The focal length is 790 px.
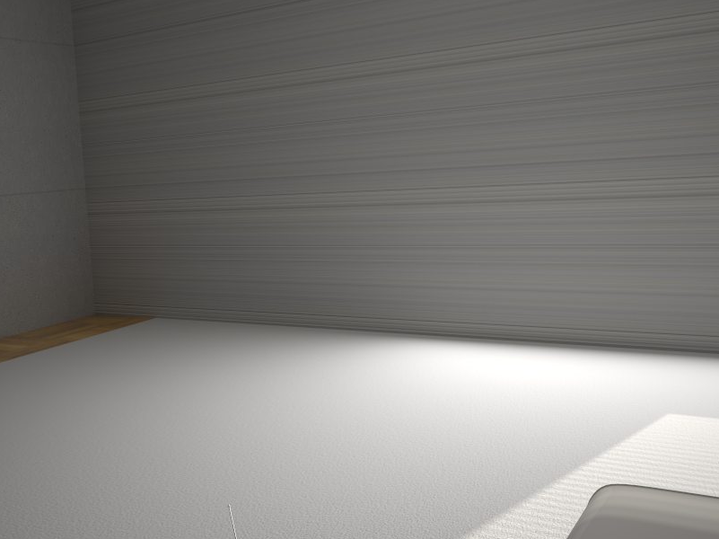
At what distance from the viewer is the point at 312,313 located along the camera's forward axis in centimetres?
572

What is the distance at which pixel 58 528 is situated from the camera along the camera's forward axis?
2773mm

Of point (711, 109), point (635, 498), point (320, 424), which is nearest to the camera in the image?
point (635, 498)

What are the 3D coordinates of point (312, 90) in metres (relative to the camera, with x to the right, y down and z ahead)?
(-0.32, -1.25, 5.44)

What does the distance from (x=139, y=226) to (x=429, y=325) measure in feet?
8.70

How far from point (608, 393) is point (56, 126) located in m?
4.83

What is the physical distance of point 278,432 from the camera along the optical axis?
3.60 meters

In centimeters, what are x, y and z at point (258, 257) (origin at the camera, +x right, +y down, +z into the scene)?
(-75, -9, 589)

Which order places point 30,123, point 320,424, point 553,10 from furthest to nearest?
point 30,123 → point 553,10 → point 320,424

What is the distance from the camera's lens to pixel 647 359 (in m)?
4.39

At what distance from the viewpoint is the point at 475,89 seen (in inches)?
191

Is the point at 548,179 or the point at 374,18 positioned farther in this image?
the point at 374,18

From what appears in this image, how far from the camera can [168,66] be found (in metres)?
6.06

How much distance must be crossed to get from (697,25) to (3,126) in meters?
4.92

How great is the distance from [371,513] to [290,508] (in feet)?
0.94

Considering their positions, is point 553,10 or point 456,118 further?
point 456,118

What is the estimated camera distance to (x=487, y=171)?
4.90m

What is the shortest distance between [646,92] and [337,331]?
2541 mm

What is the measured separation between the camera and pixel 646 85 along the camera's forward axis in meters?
4.37

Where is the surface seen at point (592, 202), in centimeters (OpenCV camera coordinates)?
(135, -39, 462)

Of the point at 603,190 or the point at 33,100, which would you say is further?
the point at 33,100

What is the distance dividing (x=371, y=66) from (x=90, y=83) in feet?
8.89

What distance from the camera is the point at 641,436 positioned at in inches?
130
